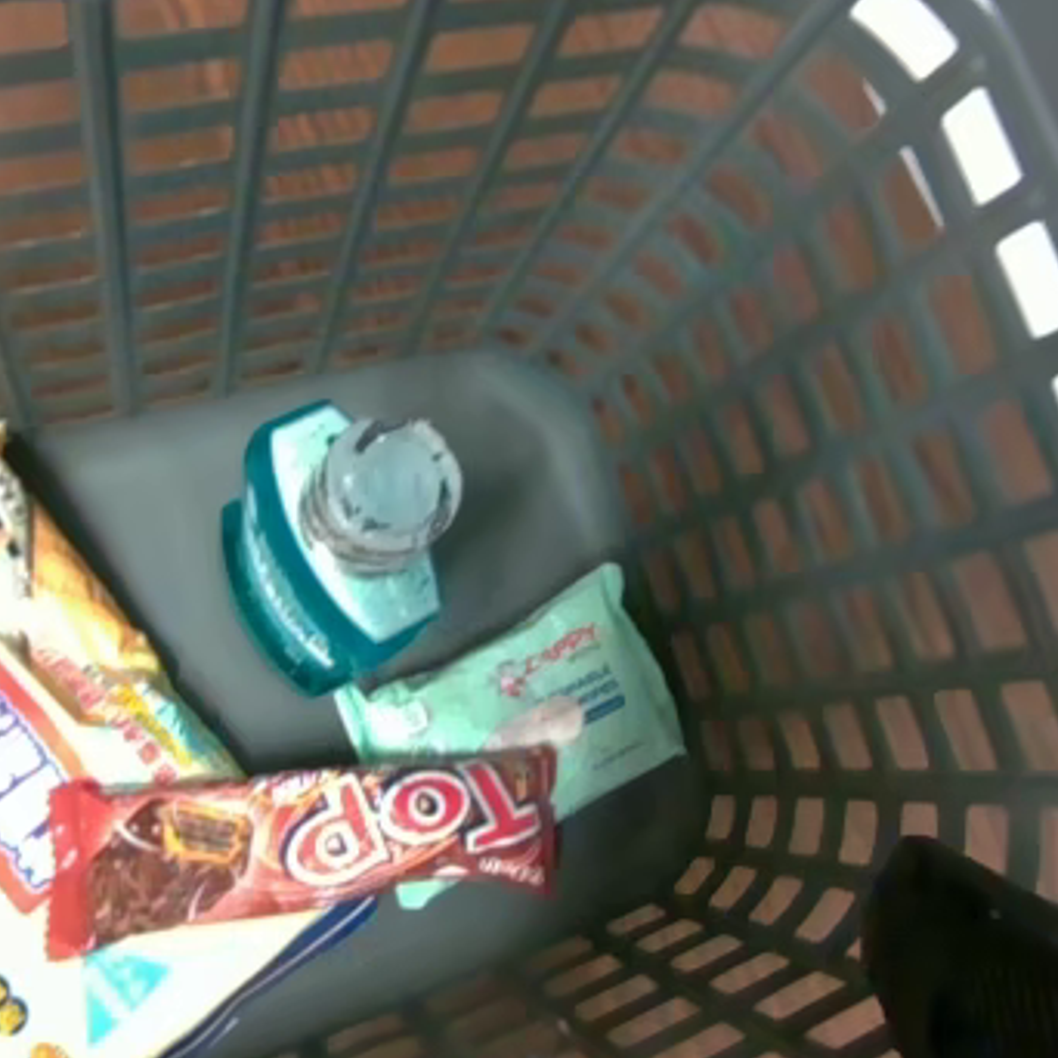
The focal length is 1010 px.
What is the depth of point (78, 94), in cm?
20.9
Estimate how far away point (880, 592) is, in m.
0.30
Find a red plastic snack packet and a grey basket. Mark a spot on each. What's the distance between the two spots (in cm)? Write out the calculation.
Red plastic snack packet: pixel (180, 855), depth ≈ 30.8 cm
Grey basket: pixel (849, 270), depth ≈ 28.0 cm
Offset across the image ≈ 25.8 cm
Depth offset = 30.8 − 28.0 = 2.8 cm
Total distance = √(offset across the image² + depth offset²) = √(25.8² + 2.8²) = 26.0 cm
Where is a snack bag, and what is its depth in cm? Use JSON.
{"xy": [558, 688], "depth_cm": 37.4}
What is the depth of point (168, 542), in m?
0.38
